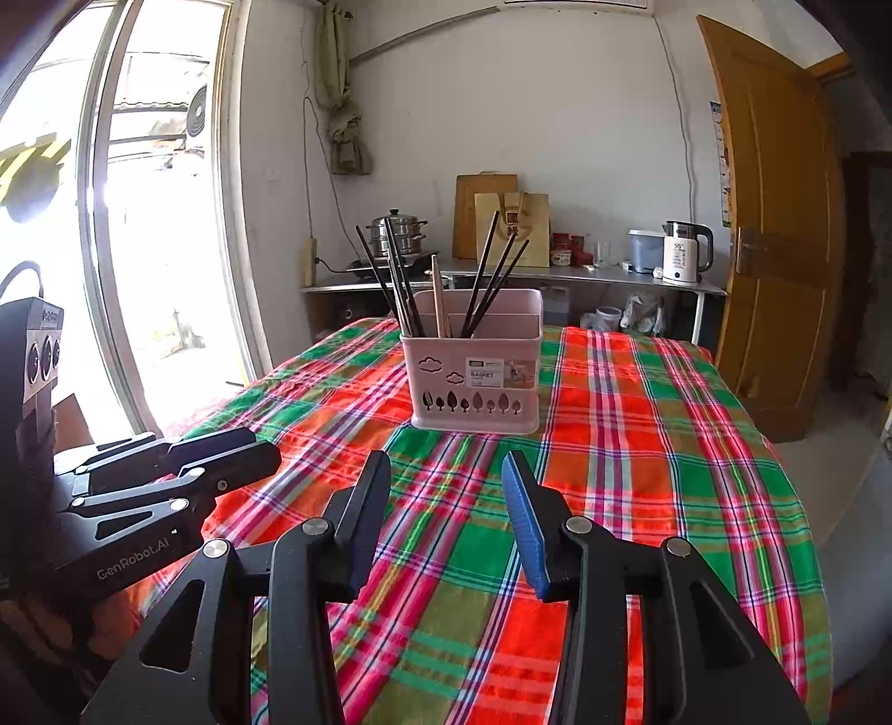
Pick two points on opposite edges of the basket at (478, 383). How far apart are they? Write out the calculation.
Physical size: about 13.9 cm
Edge pixels: (406, 361), (539, 361)
Apparent size = 539 - 406 = 133 px
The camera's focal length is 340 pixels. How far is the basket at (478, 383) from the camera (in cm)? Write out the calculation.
Distance from the camera = focal length * physical size / apparent size = 340 * 13.9 / 133 = 35.5 cm
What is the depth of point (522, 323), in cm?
36.4
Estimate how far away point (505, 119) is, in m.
1.339
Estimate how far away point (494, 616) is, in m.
0.184
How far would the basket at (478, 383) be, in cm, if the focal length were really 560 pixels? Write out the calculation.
Distance from the camera = focal length * physical size / apparent size = 560 * 13.9 / 133 = 58.5 cm
